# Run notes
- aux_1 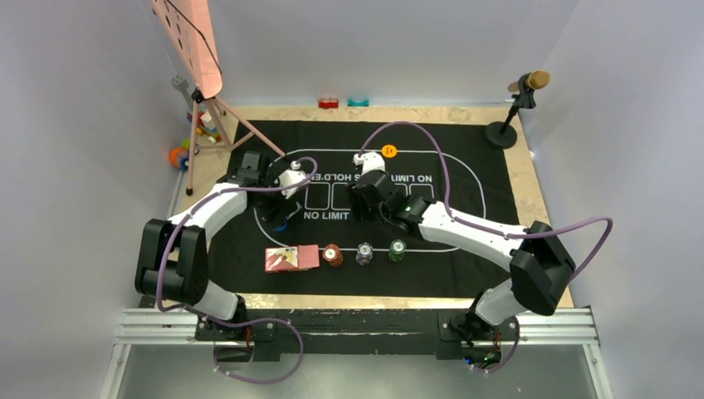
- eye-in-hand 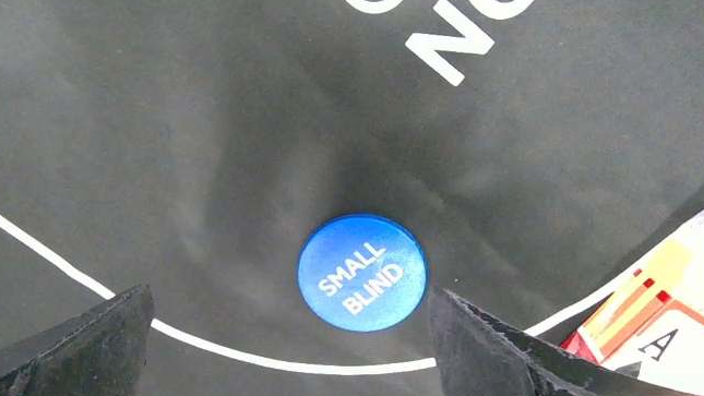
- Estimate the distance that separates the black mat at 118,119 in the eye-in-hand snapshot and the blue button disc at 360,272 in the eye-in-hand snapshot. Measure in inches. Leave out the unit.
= 4.2
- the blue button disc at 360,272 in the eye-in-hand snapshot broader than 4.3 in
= no
